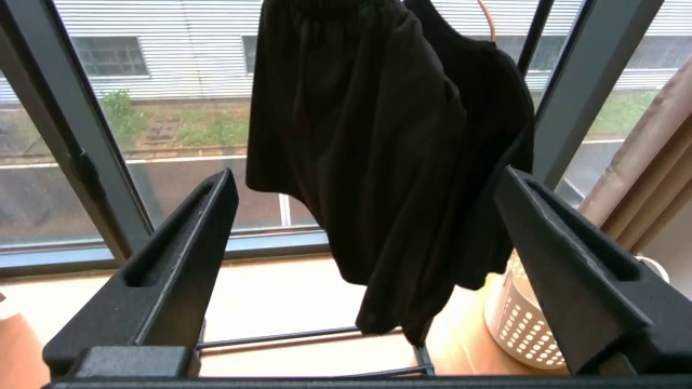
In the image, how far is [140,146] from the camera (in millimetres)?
1112

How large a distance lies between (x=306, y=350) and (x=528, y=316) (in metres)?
0.735

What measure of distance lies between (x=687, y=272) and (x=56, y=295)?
2473 mm

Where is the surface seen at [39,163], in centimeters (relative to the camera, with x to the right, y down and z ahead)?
(-97.9, -10.3, 111.7)

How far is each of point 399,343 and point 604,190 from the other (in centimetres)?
90.0

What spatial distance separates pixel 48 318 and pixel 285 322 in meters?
0.882

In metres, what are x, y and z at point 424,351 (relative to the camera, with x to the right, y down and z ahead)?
(0.287, 0.551, 1.229)

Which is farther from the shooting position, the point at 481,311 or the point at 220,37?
the point at 481,311

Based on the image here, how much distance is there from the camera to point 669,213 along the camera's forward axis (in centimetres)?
126.9

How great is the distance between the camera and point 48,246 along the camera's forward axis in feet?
4.499

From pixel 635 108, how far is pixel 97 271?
2.013 m

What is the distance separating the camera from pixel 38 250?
1.379 meters

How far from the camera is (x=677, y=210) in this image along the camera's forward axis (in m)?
1.247

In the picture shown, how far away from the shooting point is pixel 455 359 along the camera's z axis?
1225mm

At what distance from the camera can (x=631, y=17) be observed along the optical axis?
83.8 centimetres

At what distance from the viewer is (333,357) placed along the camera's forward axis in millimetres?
1218

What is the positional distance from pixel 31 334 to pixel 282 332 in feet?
2.930

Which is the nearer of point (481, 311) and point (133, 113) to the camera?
point (133, 113)

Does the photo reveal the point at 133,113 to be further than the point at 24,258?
No

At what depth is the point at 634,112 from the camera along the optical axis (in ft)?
3.393

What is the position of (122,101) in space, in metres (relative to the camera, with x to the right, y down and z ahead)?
(-0.635, -0.273, 1.001)
